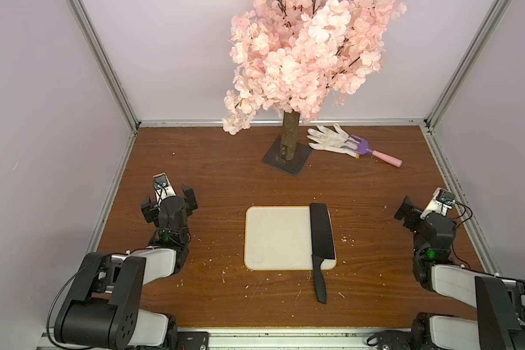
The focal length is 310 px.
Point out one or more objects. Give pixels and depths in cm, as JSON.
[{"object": "pink cherry blossom tree", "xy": [297, 46], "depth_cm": 61.7}, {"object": "purple pink garden rake", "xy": [363, 148], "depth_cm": 113.6}, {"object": "white work glove", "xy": [320, 137], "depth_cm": 118.7}]
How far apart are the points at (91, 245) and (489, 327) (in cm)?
100.7
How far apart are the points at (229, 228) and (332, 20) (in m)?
0.668
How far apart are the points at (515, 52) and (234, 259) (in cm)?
108.4
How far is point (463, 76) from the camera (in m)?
1.059
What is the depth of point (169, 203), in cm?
72.3
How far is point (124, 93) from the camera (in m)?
1.156
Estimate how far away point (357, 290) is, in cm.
84.6
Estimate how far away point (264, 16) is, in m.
0.787
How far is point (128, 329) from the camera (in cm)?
46.0
